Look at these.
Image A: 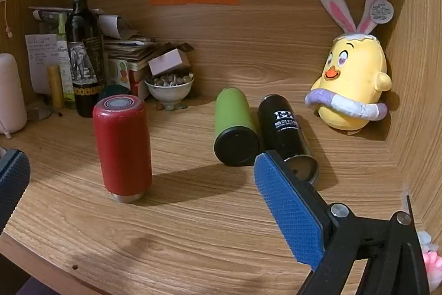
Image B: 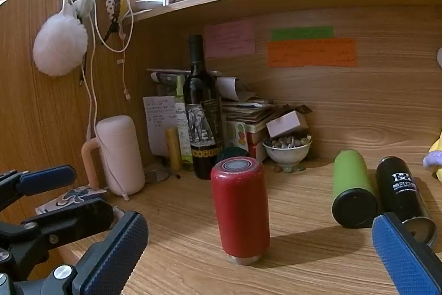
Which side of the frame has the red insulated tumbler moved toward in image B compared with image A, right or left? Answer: right
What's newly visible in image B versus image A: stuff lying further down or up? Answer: up
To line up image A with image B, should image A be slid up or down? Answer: down
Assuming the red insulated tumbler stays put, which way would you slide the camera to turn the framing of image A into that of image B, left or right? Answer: left
